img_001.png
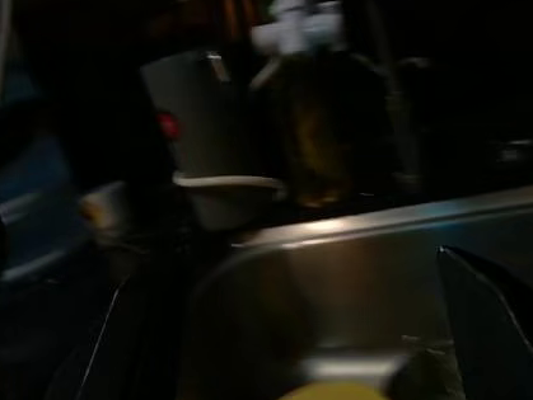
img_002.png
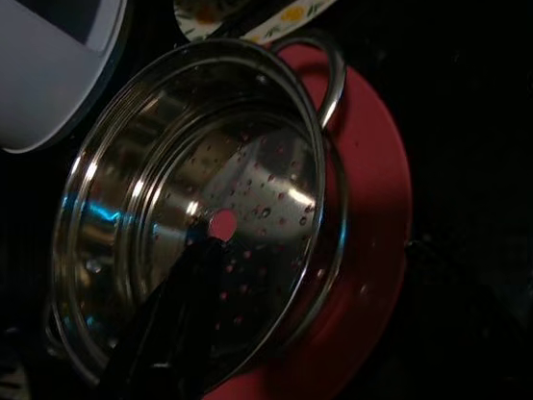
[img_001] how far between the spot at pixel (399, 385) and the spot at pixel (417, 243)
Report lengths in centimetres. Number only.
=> 15.4
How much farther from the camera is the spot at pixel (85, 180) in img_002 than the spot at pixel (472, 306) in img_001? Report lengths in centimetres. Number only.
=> 13.0
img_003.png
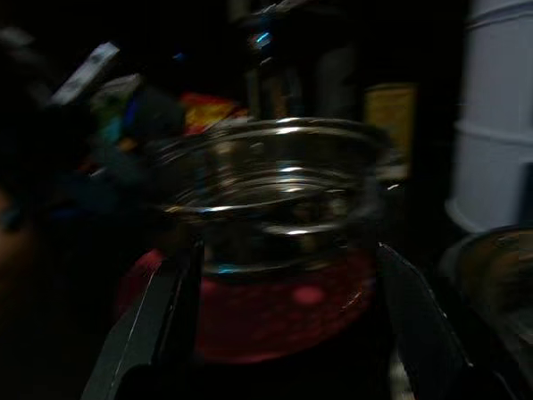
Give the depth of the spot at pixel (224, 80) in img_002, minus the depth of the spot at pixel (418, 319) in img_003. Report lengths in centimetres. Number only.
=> 11.4
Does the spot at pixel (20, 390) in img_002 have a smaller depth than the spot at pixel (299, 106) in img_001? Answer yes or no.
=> Yes
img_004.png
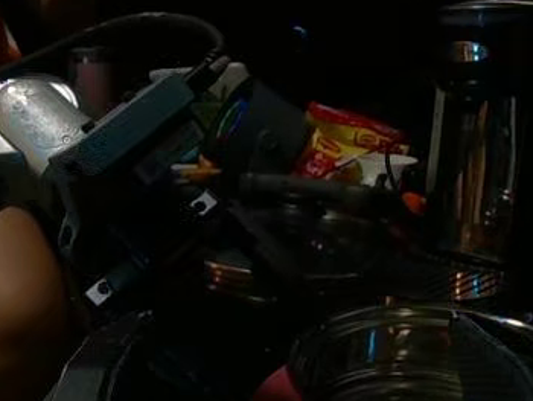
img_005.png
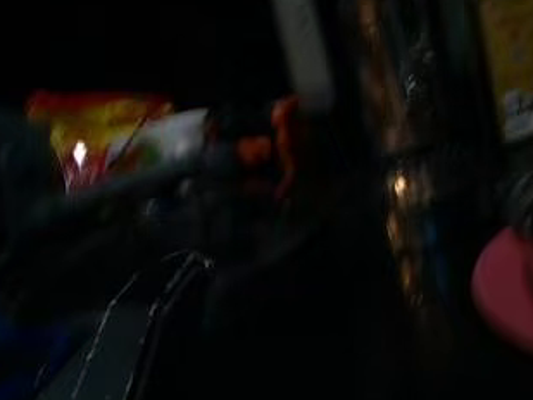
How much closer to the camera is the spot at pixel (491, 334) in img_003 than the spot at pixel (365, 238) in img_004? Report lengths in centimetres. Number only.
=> 61.4
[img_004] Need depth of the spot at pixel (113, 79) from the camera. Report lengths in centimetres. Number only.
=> 113.4
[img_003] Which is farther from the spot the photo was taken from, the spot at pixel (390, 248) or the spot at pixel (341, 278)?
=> spot at pixel (341, 278)
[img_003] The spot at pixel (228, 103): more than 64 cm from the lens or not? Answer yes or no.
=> Yes
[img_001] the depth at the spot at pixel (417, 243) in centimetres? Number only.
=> 58.2
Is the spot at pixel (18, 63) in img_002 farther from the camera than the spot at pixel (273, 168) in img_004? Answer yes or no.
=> No
